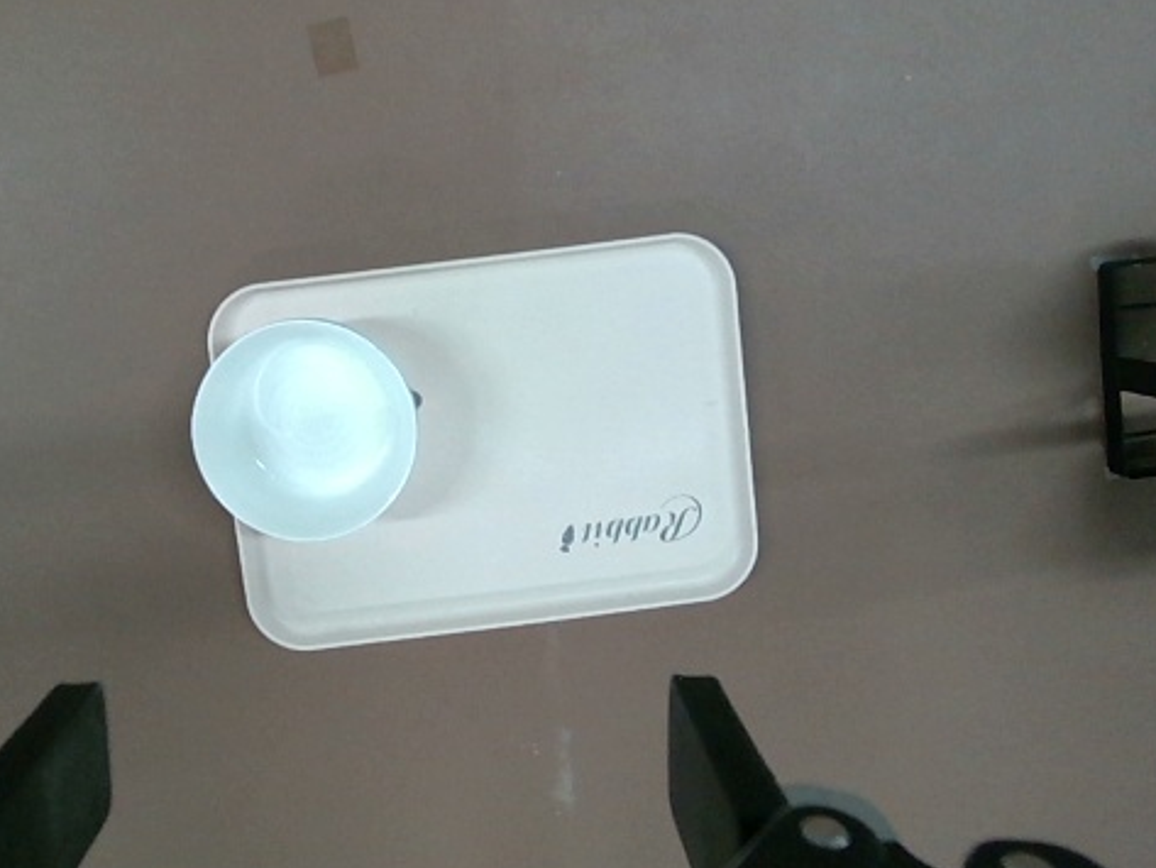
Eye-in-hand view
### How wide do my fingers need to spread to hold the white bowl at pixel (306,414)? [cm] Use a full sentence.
To fit around the white bowl at pixel (306,414), the fingers should spread 11.9 cm.

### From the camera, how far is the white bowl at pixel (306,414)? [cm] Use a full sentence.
In this image, the depth of the white bowl at pixel (306,414) is roughly 54.3 cm.

